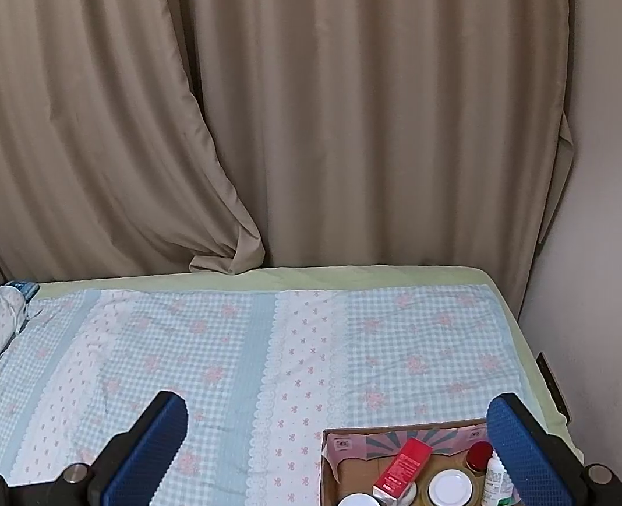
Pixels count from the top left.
1. I'd like the distance from the camera to the point at (83,276). [m] Just the number.
1.118
2. Depth of the point at (380,502) from the viewer, in m? Just the number.
0.425
3. What's the depth of the point at (318,21) in this frame, in m? Just the number.
0.692
